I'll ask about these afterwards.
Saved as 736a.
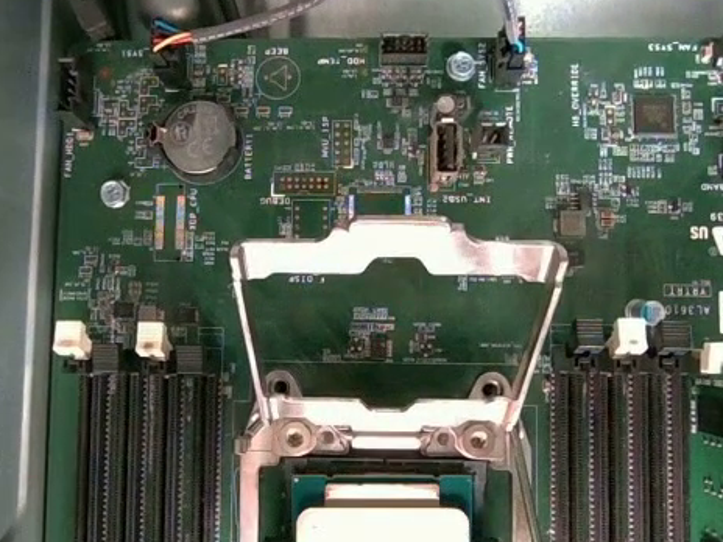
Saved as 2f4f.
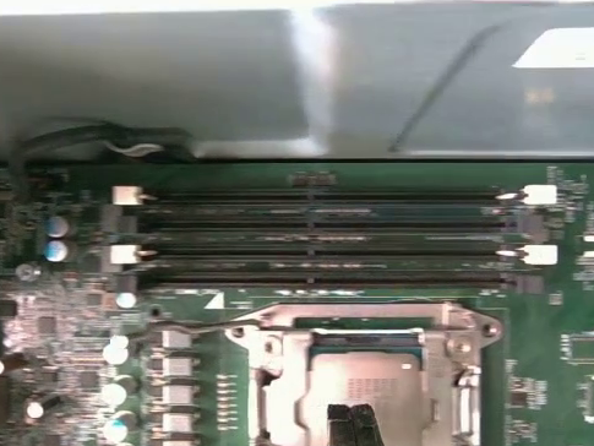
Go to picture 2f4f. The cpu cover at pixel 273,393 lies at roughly 17.6 centimeters from the camera.
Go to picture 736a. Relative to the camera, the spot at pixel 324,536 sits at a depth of 14.6 centimeters.
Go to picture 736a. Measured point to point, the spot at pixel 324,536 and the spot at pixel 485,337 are 6.5 centimeters apart.
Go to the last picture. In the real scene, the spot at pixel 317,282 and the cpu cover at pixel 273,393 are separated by 4.4 centimeters, point to point.
